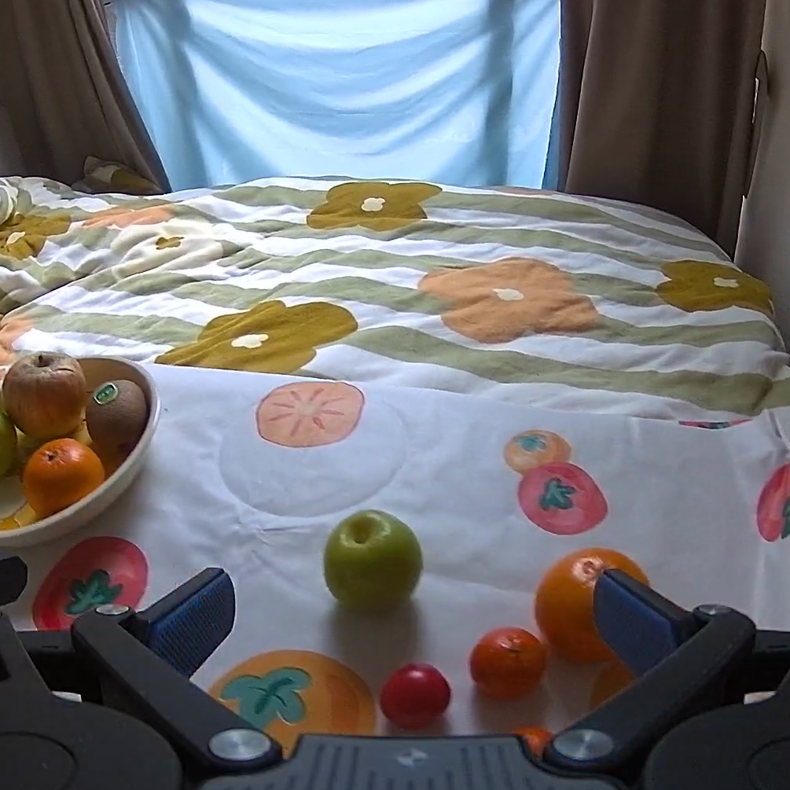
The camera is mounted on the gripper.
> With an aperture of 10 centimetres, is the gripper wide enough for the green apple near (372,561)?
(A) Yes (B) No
(A) Yes
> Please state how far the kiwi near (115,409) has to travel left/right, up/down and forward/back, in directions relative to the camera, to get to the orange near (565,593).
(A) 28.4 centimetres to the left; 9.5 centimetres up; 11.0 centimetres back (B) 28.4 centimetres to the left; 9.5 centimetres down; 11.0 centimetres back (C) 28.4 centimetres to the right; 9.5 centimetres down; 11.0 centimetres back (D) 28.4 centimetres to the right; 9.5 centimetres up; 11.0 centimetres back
(C) 28.4 centimetres to the right; 9.5 centimetres down; 11.0 centimetres back
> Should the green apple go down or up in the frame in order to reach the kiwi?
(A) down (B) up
(B) up
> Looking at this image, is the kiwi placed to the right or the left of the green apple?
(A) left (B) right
(A) left
